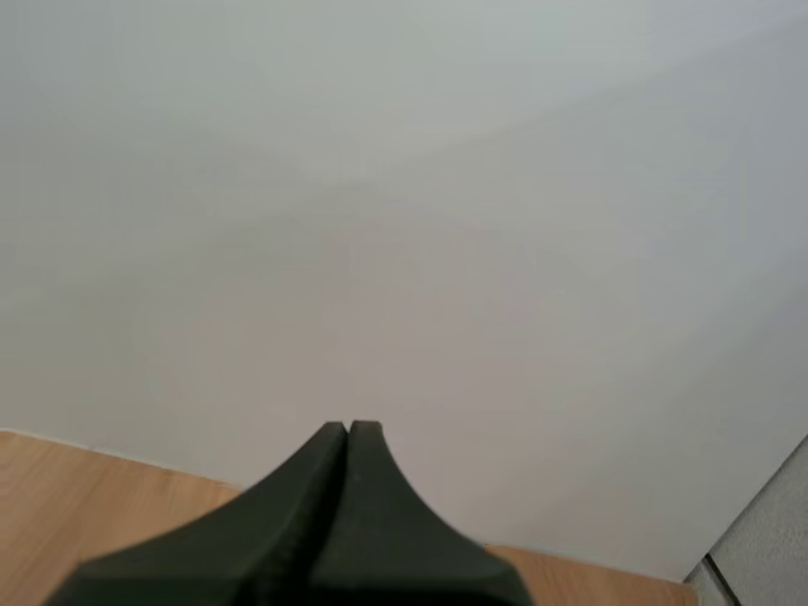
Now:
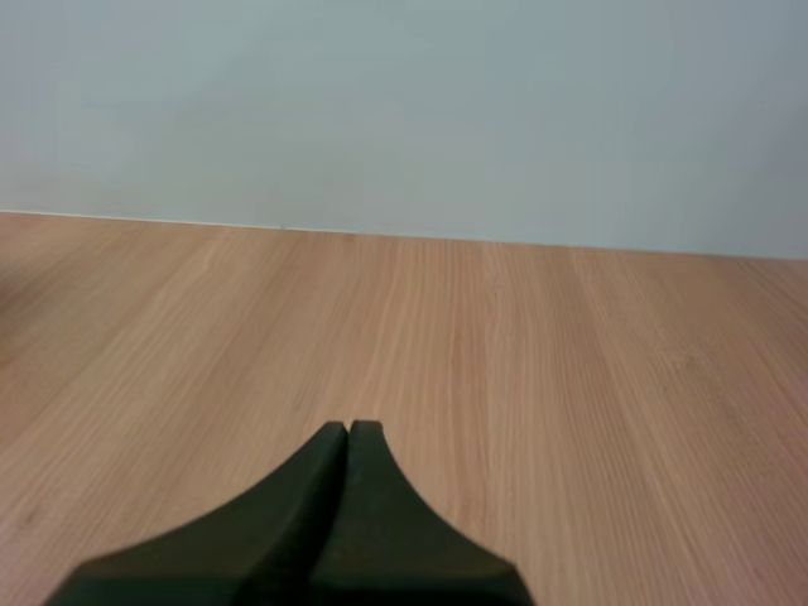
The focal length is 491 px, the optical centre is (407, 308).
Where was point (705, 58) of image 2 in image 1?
[534, 407]
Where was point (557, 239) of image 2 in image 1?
hidden
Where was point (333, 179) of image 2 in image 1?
[160, 421]
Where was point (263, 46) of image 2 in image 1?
[104, 293]
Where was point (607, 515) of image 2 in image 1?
out of view
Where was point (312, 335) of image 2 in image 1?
out of view
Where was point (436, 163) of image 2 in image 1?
[273, 431]
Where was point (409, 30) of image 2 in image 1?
[266, 322]
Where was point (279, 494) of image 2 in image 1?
on the gripper
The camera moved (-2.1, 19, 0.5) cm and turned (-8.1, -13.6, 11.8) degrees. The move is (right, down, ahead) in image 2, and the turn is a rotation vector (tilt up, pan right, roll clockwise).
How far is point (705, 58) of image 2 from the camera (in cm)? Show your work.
Same point in image 1: (534, 407)
Lens distortion: small
Without the rotation = (534, 407) rotated by (8.1, 13.6, -11.8) degrees = (678, 300)
Disparity in y = 300 − 58 = 242 px
Pixels from centre = 300 − 308 = -8 px
Depth = (focal length × move down − pixels from centre × move ahead) / disparity = (491 × 19 − (-8) × 0.5) / 242 = (9329 − (-4)) / 242 = 9333 / 242 = 38.6 cm
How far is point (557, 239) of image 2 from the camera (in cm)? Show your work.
Same point in image 1: hidden, so can't triangulate
Depth by eye ≈ 47.9 cm
